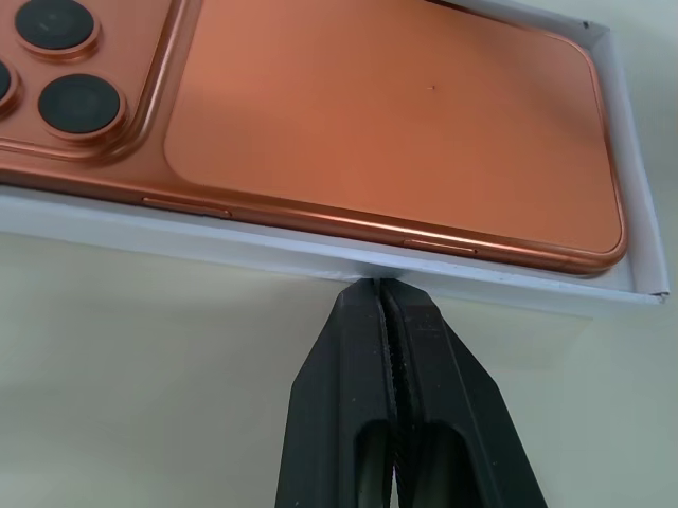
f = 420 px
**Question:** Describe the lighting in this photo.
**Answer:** Soft and fairly even

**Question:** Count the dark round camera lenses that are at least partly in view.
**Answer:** Three lenses

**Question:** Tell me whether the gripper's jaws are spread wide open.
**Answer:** No, the jaws are closed together.

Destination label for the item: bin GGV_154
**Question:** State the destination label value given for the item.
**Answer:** The item's destination label is GGV_154.

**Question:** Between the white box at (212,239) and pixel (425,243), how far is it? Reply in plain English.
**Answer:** Around 4.6cm.

